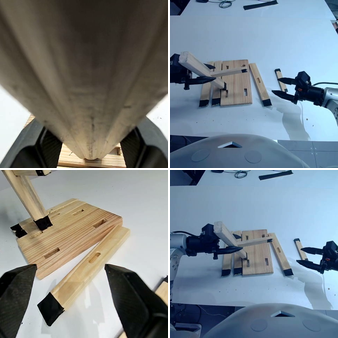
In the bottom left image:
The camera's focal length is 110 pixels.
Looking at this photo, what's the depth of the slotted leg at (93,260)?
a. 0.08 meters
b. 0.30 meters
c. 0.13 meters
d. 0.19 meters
d
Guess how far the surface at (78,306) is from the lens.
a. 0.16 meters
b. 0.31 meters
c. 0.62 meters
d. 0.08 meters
a
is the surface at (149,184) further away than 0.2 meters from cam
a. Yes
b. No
a
